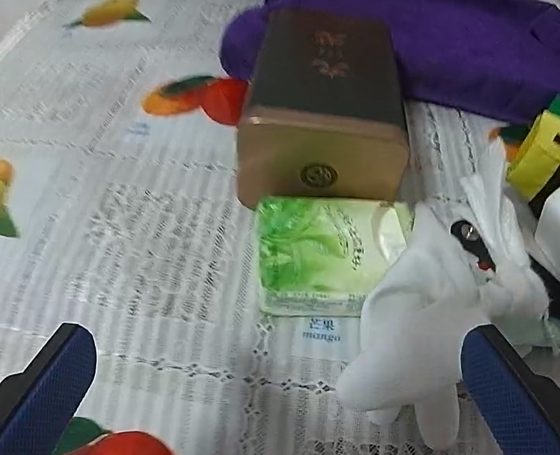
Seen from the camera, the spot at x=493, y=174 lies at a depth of twenty centimetres.
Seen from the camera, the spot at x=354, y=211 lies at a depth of twenty centimetres.
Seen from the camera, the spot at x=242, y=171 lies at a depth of twenty-one centimetres.
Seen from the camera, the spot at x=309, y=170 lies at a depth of twenty-one centimetres.
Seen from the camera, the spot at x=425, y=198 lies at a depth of twenty-five centimetres.
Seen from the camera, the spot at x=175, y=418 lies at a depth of seventeen centimetres.
